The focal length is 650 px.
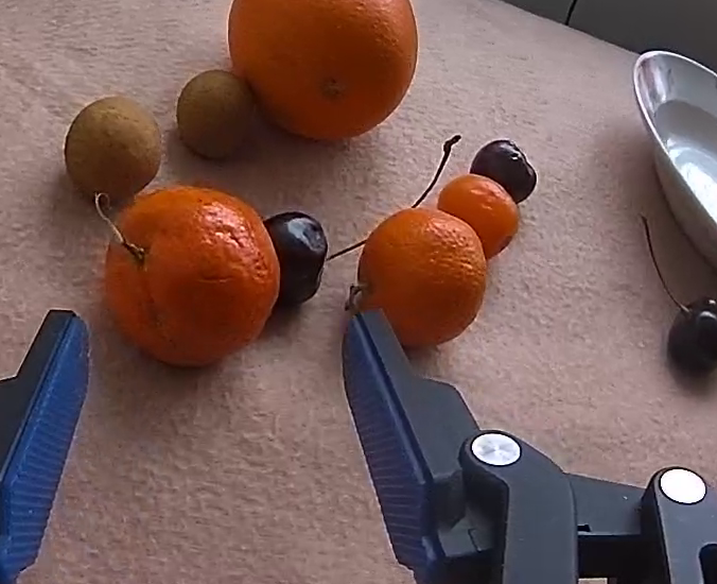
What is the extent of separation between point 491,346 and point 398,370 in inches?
4.02

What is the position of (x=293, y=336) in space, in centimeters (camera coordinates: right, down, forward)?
(-1.7, 1.2, 17.1)

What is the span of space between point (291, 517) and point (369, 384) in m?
0.06

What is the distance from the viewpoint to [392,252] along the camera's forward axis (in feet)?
0.55

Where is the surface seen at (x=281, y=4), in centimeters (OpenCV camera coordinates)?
(-2.1, -8.5, 18.0)

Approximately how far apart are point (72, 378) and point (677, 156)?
314 millimetres

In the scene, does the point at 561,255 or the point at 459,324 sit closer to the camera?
the point at 459,324

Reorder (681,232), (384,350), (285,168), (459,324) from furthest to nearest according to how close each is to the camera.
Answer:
(681,232) > (285,168) > (459,324) > (384,350)

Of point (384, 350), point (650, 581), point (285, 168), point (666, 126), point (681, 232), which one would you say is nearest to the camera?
point (650, 581)

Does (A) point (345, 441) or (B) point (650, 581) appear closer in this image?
(B) point (650, 581)

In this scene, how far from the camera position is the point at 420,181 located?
22.7 cm

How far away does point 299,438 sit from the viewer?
0.15m

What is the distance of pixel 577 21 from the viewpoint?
525 millimetres

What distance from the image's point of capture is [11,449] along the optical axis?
0.07 meters

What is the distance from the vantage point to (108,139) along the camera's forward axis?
151mm

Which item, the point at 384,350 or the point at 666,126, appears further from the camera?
the point at 666,126

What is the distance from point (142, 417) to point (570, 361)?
0.442ft

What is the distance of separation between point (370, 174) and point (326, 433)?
99mm

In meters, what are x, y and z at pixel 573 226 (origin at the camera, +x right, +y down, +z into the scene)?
(0.086, -0.022, 0.249)

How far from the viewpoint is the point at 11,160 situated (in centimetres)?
16.0

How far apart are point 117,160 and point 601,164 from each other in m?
0.22

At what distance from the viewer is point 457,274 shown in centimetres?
16.5

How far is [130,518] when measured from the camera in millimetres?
125
